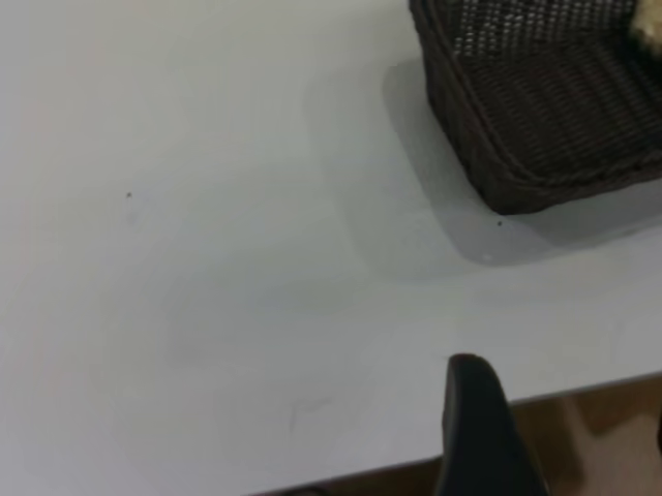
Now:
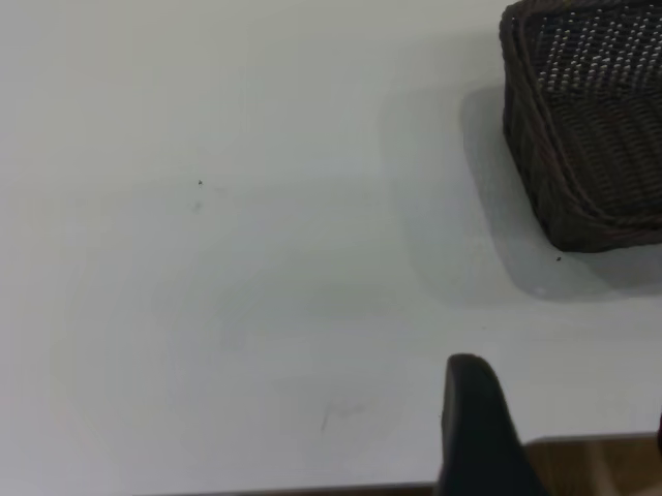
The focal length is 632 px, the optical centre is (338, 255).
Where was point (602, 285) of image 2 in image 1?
[544, 243]
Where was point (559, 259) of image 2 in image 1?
[500, 224]
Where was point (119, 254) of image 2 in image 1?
[52, 285]
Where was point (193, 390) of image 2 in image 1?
[151, 413]
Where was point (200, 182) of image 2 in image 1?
[128, 194]
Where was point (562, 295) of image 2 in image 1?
[507, 258]
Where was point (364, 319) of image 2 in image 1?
[316, 313]
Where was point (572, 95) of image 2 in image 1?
[490, 57]
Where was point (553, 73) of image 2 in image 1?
[469, 38]
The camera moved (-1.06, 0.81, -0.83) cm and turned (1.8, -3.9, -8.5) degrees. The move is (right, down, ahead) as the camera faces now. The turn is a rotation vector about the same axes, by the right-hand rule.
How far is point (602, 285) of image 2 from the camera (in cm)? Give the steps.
In image 1: (544, 243)
Lens distortion: small
Corrected for the turn = (544, 243) rotated by (-1.8, 3.9, 8.5) degrees = (591, 297)
Shift in y = 297 - 285 = 12 px
Pixels from centre = 297 - 255 = 42 px
Depth = (focal length × move down - pixels from centre × move ahead) / shift = (632 × 0.81 - 42 × (-0.83)) / 12 = (511.92 - (-34.86)) / 12 = 546.78 / 12 = 45.6 cm
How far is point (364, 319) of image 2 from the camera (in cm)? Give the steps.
In image 1: (316, 313)
Lens distortion: small
Corrected for the turn = (316, 313) rotated by (-1.8, 3.9, 8.5) degrees = (349, 332)
Shift in x = 349 - 364 = -15 px
Pixels from centre = 349 - 338 = 11 px
Depth = (focal length × move right - pixels from centre × move ahead) / shift = (632 × (-1.06) - 11 × (-0.83)) / (-15) = (-669.92 - (-9.13)) / (-15) = -660.79 / (-15) = 44.1 cm
